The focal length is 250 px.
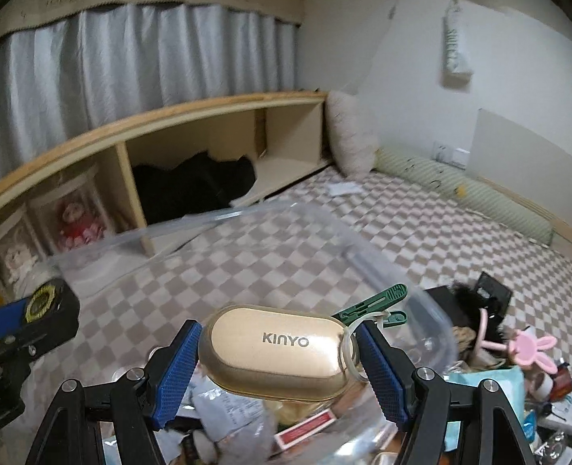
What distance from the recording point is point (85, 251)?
0.650 feet

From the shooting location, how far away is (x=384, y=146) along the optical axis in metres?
0.99

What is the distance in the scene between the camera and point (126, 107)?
538mm

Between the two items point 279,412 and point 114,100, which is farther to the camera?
point 114,100

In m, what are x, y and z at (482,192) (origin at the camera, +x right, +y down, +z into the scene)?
(0.786, -0.184, 0.764)

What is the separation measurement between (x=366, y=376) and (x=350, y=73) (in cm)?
122.1

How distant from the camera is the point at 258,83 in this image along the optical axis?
2.972ft

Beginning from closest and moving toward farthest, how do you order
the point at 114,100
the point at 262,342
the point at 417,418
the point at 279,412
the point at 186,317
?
the point at 417,418 < the point at 262,342 < the point at 279,412 < the point at 186,317 < the point at 114,100

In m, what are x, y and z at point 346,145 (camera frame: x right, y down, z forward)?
(0.215, -0.313, 0.834)

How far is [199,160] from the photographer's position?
0.62 metres

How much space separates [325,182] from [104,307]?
29.47 inches

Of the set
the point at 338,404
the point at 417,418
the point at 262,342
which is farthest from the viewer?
the point at 338,404

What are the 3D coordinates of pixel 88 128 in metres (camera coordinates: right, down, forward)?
(-0.517, -0.296, 0.467)

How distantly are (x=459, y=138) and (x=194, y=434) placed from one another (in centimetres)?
122.0

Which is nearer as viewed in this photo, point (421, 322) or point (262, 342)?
point (262, 342)

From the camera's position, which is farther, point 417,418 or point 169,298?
point 169,298

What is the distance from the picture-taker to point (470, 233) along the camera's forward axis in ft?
2.13

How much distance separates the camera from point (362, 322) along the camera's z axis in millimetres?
101

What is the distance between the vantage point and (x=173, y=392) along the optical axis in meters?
0.07

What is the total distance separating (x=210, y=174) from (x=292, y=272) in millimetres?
325

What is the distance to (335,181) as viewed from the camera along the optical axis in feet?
2.81

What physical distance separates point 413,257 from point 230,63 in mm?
898

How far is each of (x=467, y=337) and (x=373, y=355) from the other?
1.064ft
